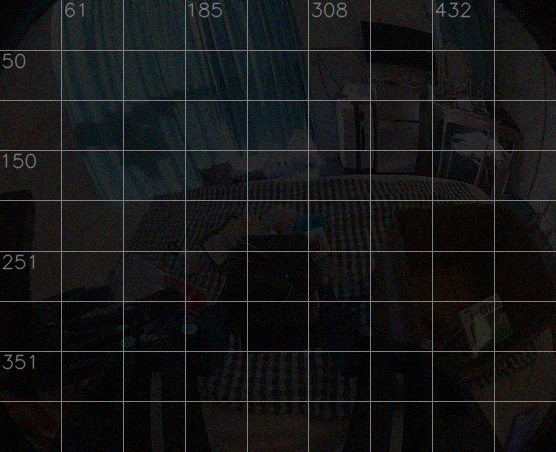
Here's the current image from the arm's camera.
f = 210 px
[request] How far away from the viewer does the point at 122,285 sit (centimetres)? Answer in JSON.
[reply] {"estimate_cm": 13.3}
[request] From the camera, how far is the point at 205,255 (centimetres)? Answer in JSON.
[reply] {"estimate_cm": 48.1}
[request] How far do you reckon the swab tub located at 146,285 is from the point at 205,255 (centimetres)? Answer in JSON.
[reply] {"estimate_cm": 35.6}
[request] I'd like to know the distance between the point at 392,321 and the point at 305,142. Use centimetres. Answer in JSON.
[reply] {"estimate_cm": 159.0}
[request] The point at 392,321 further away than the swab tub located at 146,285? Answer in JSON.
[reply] {"estimate": true}
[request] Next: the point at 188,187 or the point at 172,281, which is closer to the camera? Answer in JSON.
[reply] {"estimate": "point at 172,281"}
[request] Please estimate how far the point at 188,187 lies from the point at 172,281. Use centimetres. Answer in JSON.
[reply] {"estimate_cm": 151.8}
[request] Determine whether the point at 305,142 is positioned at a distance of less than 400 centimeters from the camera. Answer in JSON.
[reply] {"estimate": true}
